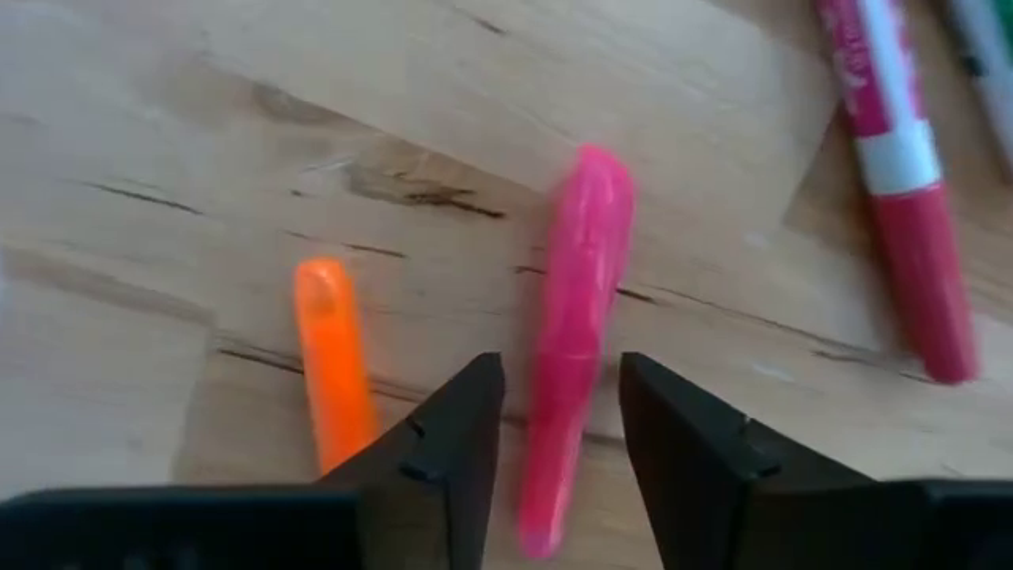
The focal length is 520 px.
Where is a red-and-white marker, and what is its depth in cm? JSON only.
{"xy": [896, 181], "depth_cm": 9.9}
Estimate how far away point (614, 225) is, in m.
0.097
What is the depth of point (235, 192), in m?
0.092
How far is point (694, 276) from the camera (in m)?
0.107
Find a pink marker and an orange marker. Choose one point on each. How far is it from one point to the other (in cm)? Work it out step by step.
Pink marker: at (565, 331), depth: about 10.0 cm
Orange marker: at (331, 363), depth: about 9.5 cm
Offset in the image plane: about 4.4 cm
Depth offset = 10.0 - 9.5 = 0.5 cm
Straight-line distance = sqrt(offset in the image plane^2 + depth offset^2) = sqrt(4.4^2 + 0.5^2) = 4.4 cm
